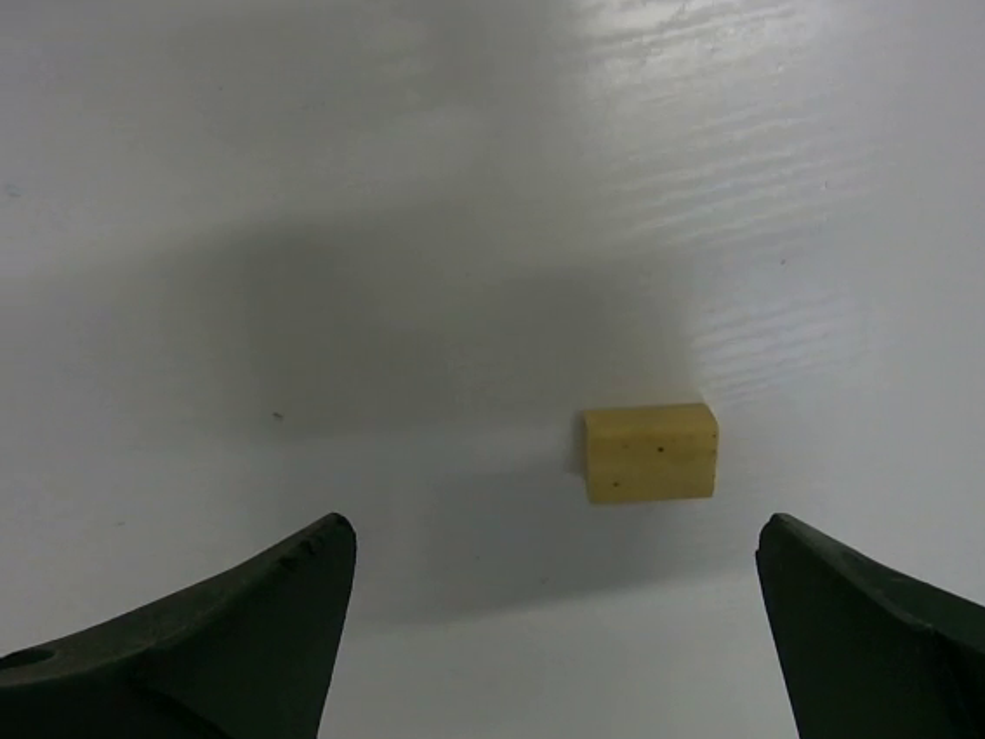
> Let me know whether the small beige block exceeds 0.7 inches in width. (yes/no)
Yes.
